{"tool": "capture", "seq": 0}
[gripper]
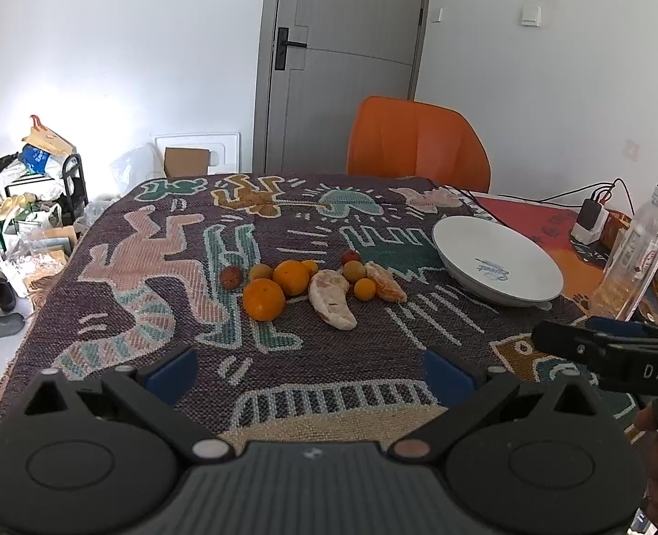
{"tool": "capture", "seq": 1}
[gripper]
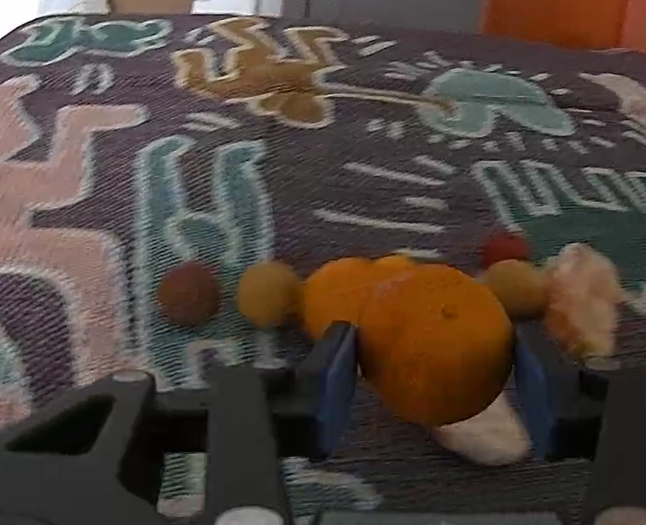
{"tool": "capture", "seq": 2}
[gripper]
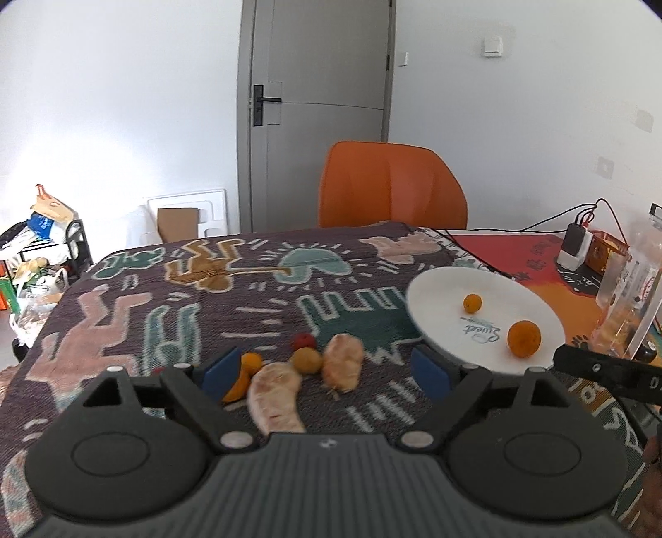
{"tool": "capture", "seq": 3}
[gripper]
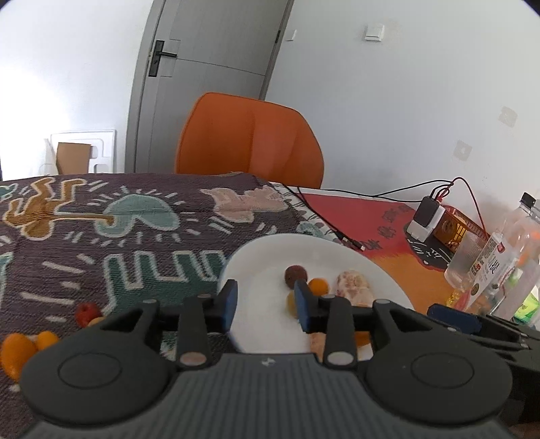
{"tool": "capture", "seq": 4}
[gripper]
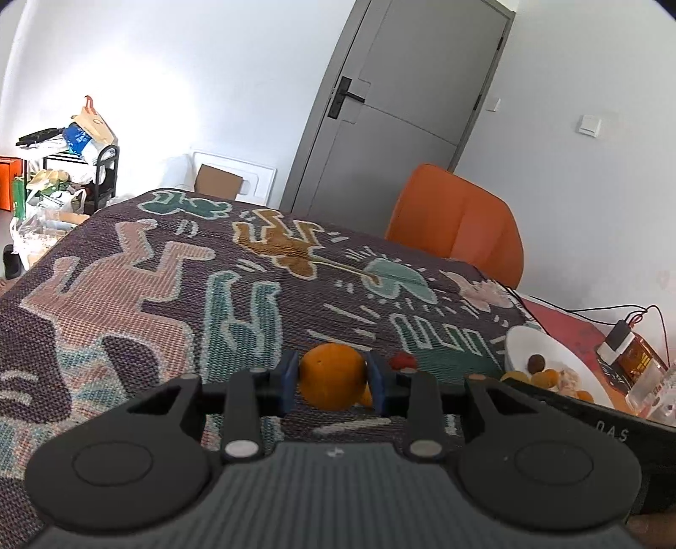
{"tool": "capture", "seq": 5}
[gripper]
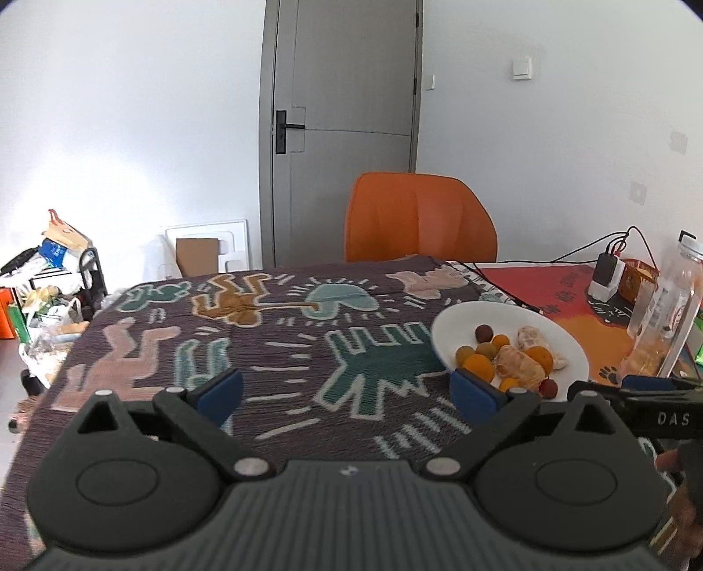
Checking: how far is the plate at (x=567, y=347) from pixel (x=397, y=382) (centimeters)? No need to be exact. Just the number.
24
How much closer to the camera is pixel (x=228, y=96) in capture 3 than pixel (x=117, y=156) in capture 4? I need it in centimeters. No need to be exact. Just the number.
65
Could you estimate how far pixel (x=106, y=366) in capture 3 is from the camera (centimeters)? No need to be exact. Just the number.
5
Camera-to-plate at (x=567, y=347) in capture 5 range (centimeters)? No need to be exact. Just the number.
36
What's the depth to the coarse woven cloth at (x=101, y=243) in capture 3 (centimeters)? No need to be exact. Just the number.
24
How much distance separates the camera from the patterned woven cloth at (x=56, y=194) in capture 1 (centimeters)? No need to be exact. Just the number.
31
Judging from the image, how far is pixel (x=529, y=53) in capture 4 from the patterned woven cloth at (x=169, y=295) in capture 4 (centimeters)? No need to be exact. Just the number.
190
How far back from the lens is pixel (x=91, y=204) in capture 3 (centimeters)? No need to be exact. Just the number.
29
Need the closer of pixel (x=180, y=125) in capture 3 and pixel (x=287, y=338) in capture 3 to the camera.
pixel (x=287, y=338) in capture 3
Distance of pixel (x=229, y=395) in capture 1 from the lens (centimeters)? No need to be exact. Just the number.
10
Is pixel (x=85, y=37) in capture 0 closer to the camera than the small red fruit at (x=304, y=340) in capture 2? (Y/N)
N
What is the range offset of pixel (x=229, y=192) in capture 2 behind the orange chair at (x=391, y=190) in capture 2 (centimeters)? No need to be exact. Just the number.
75
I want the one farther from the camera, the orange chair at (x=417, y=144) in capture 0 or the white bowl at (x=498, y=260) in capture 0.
orange chair
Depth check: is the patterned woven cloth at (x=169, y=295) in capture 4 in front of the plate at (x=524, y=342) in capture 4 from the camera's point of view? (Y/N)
Y
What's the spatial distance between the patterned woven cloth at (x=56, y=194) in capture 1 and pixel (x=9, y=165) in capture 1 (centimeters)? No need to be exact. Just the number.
5
